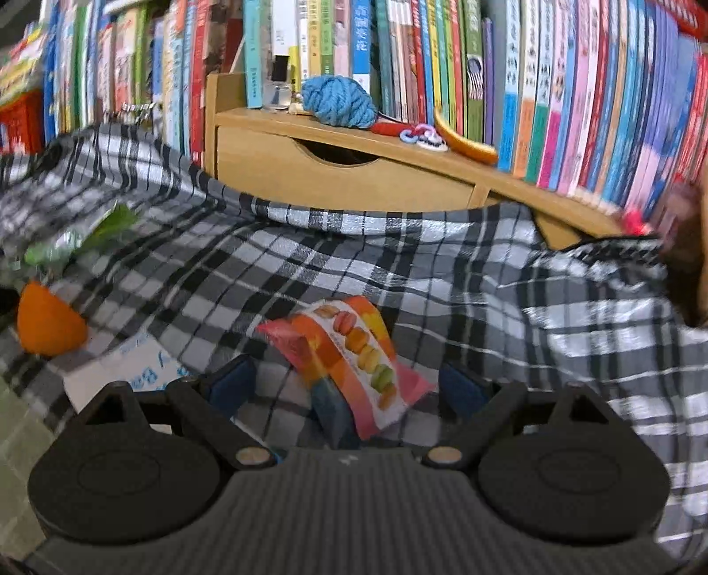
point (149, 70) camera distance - 29.0cm
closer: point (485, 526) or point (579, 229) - point (485, 526)
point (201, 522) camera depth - 3.7cm
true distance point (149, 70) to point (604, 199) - 52.3cm
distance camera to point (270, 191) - 26.6cm
